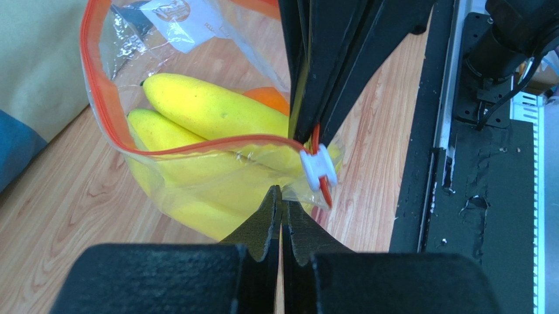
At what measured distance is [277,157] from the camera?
12.7 cm

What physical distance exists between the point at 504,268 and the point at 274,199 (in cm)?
33.1

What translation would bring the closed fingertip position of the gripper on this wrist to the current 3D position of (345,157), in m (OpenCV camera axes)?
(0.082, -0.022, 0.221)

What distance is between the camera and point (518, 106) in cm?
38.7

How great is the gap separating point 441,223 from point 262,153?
0.978 ft

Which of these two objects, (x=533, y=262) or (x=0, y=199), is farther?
(x=0, y=199)

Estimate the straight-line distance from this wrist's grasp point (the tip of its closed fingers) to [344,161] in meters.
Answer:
0.234

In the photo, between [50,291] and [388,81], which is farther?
[388,81]

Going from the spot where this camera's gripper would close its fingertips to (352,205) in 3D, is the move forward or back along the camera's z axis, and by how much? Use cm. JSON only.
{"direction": "forward", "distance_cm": 19.8}

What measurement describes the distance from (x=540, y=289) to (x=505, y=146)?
0.169 meters

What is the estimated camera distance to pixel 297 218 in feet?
0.334

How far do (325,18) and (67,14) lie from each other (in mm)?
399

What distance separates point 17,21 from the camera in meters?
0.303

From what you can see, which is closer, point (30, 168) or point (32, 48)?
point (32, 48)

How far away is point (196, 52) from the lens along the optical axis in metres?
0.436

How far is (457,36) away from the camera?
1.434 feet

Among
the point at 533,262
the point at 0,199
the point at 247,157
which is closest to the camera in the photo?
the point at 247,157

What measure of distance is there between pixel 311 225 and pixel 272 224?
0.043 feet

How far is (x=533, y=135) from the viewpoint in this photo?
371mm

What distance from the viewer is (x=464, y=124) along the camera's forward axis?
383mm

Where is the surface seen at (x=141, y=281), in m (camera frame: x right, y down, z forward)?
(-0.016, 0.013, 0.031)

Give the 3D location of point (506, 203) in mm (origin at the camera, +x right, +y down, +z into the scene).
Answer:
(269, 53, 338)

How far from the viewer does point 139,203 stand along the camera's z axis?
0.351 meters

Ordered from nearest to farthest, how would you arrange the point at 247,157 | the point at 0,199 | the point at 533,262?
the point at 247,157 < the point at 533,262 < the point at 0,199

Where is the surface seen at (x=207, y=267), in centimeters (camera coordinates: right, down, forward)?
(-0.9, 1.2, 3.2)

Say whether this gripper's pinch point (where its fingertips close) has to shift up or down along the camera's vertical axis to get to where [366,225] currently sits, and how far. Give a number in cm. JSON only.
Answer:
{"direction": "down", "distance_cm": 6.0}

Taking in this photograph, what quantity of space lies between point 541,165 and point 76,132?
2.021 ft
